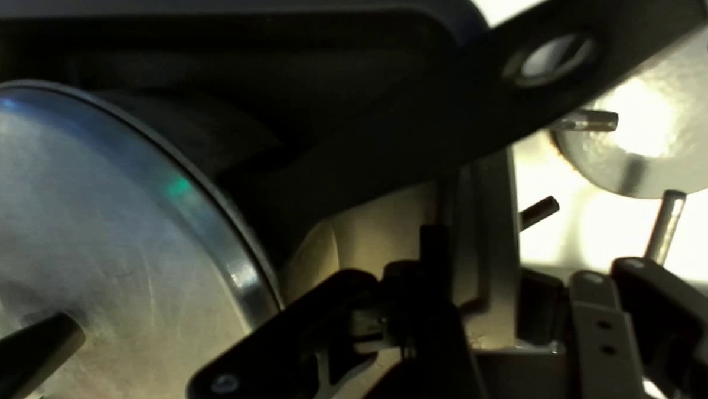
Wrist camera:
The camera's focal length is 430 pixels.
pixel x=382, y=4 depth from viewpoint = 0.096 metres
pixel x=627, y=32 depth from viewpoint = 0.073 metres
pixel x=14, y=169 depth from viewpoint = 0.117 metres
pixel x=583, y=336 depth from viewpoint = 0.088 metres
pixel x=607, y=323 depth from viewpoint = 0.094 metres
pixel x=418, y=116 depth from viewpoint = 0.090 metres
